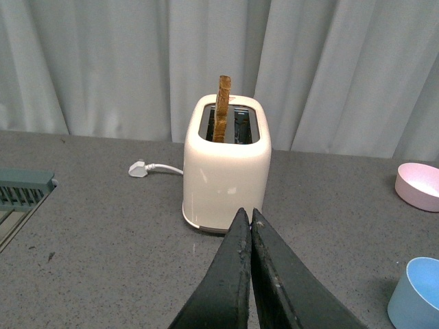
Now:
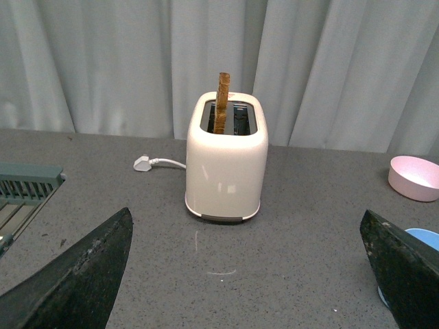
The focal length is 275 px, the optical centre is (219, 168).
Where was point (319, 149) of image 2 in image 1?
[323, 153]
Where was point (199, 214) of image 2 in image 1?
[197, 226]
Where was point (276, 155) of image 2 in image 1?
[278, 160]
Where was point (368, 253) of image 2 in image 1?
on the gripper
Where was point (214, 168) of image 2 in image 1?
[213, 178]
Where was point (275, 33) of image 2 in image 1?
[278, 33]
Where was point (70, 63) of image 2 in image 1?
[63, 62]
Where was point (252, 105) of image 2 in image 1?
[254, 110]
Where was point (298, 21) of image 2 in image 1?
[302, 20]
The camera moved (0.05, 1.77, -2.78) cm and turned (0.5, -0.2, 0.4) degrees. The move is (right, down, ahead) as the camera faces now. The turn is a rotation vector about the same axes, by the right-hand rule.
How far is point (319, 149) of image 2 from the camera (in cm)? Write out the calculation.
Match in image 1: (323, 153)
Lens distortion: small
Corrected for the turn = (323, 153) rotated by (-0.5, 0.2, -0.4) degrees = (324, 155)
Parallax in y = 155 - 149 = 6 px, too small to triangulate
Depth ~ 72.6 cm
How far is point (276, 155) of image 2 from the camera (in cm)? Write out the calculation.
Match in image 1: (278, 160)
Lens distortion: small
Corrected for the turn = (278, 160) rotated by (-0.5, 0.2, -0.4) degrees = (279, 162)
Parallax in y = 162 - 155 = 7 px, too small to triangulate
Depth ~ 68.7 cm
